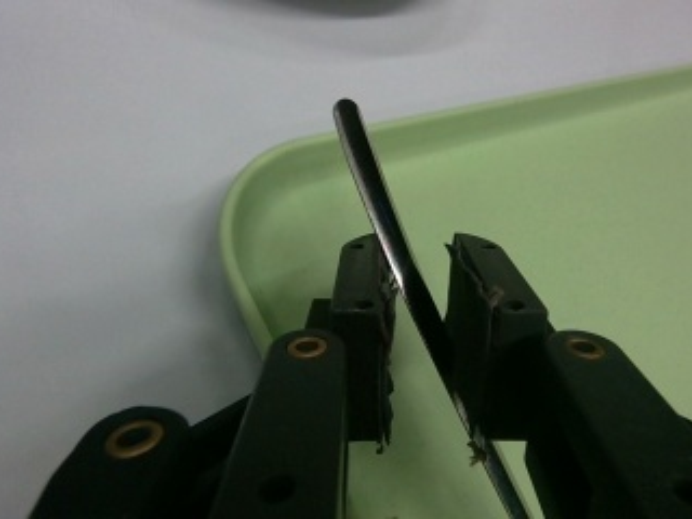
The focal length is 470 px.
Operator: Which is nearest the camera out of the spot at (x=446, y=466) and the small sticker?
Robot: not visible
